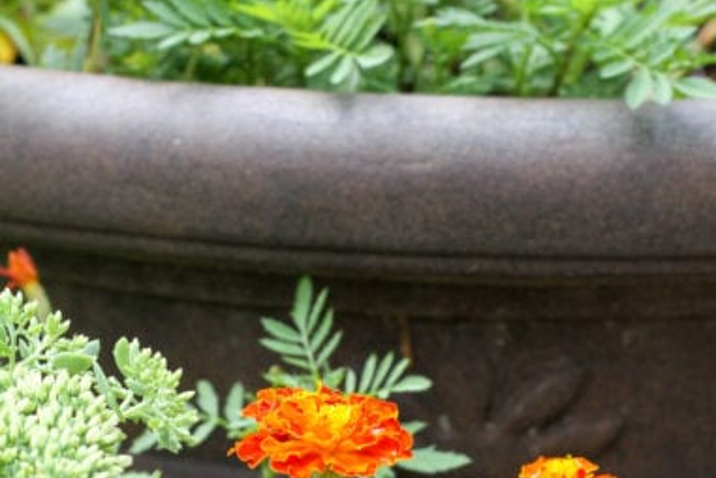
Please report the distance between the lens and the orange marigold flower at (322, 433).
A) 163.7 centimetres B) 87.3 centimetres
B
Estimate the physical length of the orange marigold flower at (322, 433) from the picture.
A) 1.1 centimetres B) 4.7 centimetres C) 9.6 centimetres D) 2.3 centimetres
B
